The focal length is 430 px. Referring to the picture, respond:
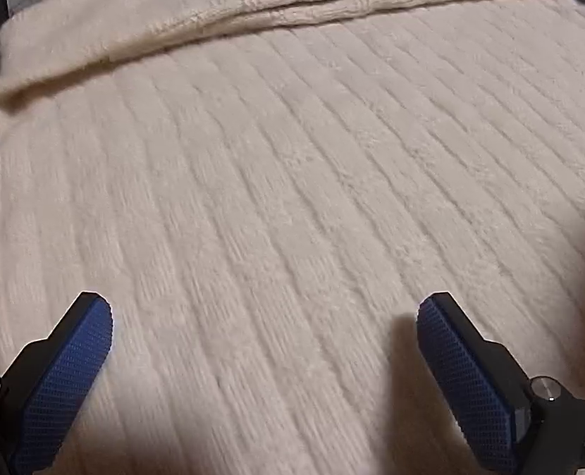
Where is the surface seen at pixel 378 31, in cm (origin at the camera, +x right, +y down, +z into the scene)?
(5.2, -11.9, 23.1)

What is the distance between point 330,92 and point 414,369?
0.133 m

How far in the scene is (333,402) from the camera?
0.116 m

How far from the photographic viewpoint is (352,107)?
19.0 centimetres

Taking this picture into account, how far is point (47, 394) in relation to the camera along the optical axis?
0.255ft

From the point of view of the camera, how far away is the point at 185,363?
12.4cm

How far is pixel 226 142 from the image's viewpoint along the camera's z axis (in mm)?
179

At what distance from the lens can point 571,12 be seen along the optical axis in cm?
25.7

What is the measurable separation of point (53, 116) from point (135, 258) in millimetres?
110

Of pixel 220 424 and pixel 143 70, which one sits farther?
pixel 143 70

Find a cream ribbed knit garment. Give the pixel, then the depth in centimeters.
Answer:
(339, 148), 17.5 centimeters

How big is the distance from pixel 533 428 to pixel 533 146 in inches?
5.63

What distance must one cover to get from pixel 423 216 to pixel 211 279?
0.078 meters

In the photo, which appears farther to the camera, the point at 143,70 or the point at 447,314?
the point at 143,70

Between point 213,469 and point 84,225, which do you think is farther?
point 84,225

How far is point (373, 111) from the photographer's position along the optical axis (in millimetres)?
188

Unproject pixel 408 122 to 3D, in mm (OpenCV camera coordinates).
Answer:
(52, -49, 183)

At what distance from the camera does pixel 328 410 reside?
115 mm
